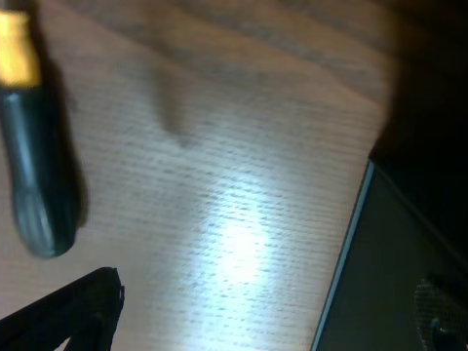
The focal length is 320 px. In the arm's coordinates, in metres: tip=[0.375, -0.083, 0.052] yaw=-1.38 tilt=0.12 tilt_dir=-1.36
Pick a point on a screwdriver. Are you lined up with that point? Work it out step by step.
Screwdriver: at (44, 176)
Where the gripper would land: (253, 186)
Gap right in the picture ≈ -0.085 m
Gap up in the picture ≈ 0.015 m
Picture right, in the arm's axes = (cos(yaw), sin(yaw)) = (cos(-1.38), sin(-1.38)) = (0.190, -0.982)
Picture up, in the arm's axes = (-sin(yaw), cos(yaw)) = (0.982, 0.190)
Move = gap right × picture right + gap up × picture up = -0.085 × (0.190, -0.982) + 0.015 × (0.982, 0.190) = (-0.001, 0.086) m
New position = tip + move = (0.375, -0.083) + (-0.001, 0.086) = (0.374, 0.003) m
Length of the move = √((-0.001)² + 0.086²) = 0.086 m
Lined up (within 0.02 m)? 0.086 ≥ 0.02, so no
